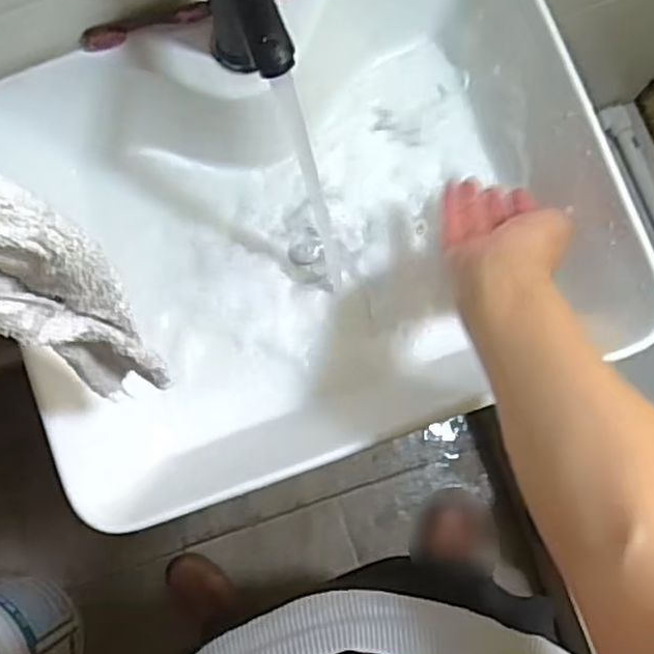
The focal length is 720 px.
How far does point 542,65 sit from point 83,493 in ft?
1.58

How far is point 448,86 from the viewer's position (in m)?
0.67

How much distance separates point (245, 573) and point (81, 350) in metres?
0.98

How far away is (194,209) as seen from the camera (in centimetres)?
66.3

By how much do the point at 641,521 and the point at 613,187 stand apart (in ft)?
1.03

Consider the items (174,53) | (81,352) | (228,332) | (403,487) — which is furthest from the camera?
(403,487)

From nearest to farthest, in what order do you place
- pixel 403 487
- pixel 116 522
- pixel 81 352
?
pixel 81 352, pixel 116 522, pixel 403 487

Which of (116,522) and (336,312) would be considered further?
(336,312)

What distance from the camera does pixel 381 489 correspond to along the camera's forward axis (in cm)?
134.3

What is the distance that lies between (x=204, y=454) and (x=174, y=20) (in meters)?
0.34

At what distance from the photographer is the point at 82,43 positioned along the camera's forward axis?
0.56m

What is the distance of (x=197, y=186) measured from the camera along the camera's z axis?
666mm

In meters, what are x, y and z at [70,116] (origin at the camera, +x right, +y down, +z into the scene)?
(-0.220, -0.180, 0.612)

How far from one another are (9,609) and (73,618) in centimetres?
20.4

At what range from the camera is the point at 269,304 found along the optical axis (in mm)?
642

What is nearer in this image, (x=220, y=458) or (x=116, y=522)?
(x=116, y=522)

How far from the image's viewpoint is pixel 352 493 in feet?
4.40

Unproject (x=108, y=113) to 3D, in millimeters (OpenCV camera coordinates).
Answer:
(-189, -183, 618)

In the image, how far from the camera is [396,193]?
0.66m

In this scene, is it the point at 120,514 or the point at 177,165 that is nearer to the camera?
the point at 120,514

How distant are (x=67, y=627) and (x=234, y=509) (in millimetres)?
363

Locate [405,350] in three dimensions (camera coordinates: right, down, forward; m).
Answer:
(0.068, 0.022, 0.628)

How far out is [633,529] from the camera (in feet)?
1.04
